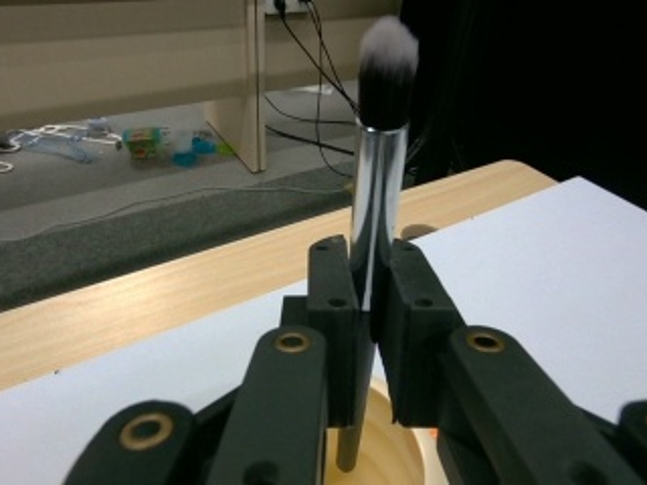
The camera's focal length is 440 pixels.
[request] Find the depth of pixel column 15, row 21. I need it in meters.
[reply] 1.151 meters
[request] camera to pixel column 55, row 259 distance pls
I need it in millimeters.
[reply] 1383 millimeters
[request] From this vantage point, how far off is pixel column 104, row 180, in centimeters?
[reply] 175.7 centimeters
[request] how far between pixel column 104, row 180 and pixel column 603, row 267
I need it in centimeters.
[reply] 178.1 centimeters
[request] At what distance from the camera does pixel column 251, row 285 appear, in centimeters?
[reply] 40.3 centimeters
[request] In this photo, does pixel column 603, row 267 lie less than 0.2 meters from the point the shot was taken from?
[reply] no
